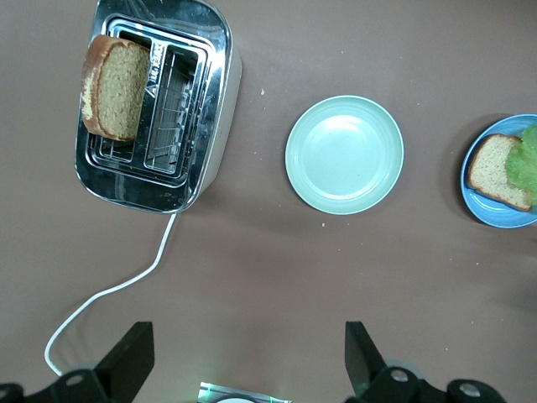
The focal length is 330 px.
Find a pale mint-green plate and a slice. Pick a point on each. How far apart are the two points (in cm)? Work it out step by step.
Pale mint-green plate: pixel (344, 151), depth ≈ 56.2 cm
Slice: pixel (116, 63), depth ≈ 33.0 cm
Gap across the image ≈ 29.0 cm
Depth gap = 56.2 - 33.0 = 23.2 cm
Total distance = sqrt(gap across the image^2 + depth gap^2) = sqrt(29.0^2 + 23.2^2) = 37.1 cm
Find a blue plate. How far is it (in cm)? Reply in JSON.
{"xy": [495, 213], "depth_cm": 58.7}
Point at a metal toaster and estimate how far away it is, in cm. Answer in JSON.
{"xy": [157, 172], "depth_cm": 38.5}
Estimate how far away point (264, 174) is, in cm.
57.5
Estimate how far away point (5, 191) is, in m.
0.571
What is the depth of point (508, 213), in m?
0.588
